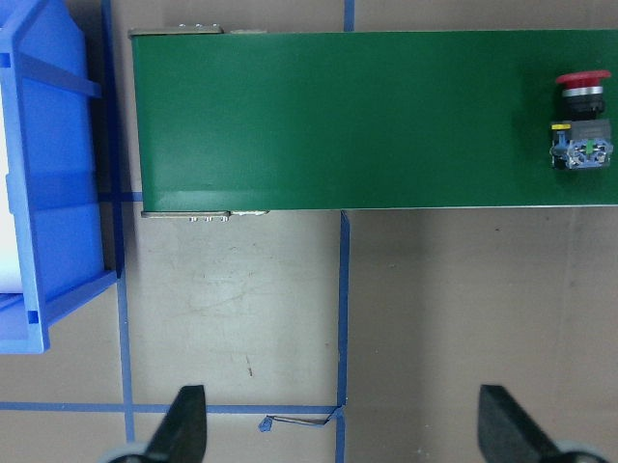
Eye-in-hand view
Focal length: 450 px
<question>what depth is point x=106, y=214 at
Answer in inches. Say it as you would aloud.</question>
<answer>nineteen inches</answer>
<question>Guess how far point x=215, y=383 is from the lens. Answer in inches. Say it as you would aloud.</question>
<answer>twenty inches</answer>
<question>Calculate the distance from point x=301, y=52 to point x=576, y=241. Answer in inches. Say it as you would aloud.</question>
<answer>fourteen inches</answer>
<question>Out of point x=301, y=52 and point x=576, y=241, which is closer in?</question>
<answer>point x=301, y=52</answer>
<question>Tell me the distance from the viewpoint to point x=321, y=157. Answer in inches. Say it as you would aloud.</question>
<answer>sixteen inches</answer>
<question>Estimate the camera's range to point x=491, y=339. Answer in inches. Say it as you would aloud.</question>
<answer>nineteen inches</answer>
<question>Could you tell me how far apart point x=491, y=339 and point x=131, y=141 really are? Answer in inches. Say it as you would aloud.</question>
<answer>seventeen inches</answer>
